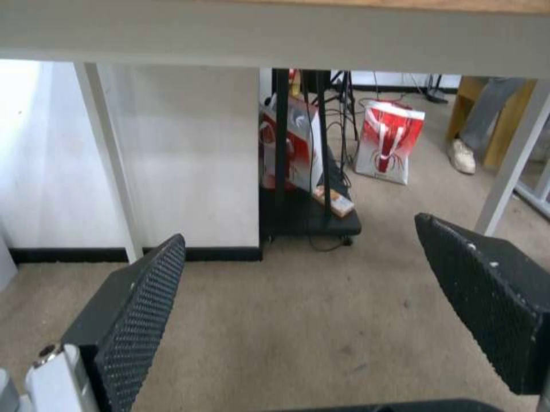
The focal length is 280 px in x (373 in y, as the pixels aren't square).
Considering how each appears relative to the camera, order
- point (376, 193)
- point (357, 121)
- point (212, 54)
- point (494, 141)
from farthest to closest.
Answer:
point (357, 121) > point (494, 141) > point (376, 193) > point (212, 54)

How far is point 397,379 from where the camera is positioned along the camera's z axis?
0.766 m

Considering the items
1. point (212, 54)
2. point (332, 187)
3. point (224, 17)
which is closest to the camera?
point (224, 17)

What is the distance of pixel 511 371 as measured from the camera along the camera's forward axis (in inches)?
2.86

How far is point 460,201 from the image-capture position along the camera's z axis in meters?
1.445

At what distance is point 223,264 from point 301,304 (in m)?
0.315

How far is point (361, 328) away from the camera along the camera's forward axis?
0.877 meters

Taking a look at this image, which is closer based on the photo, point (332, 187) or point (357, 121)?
point (332, 187)

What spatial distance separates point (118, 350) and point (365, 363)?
83.0 centimetres

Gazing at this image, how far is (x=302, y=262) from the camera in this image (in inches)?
42.05

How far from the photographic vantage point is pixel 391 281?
102.3 centimetres

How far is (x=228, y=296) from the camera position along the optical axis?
0.937 metres

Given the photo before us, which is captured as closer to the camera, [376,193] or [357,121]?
[376,193]

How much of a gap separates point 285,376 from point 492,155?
1.788 m

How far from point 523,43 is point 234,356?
776 mm

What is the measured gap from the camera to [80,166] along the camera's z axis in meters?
0.869

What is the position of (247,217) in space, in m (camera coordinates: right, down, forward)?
(-0.107, 0.017, 0.987)

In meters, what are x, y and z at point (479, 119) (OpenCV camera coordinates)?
(1.180, -0.406, 1.619)

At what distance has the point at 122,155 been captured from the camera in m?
0.861

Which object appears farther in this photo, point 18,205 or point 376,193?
point 376,193

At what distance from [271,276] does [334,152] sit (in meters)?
0.978

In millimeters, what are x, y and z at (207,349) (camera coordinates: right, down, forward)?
(-203, 301, 798)

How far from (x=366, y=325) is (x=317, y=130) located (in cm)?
55.4
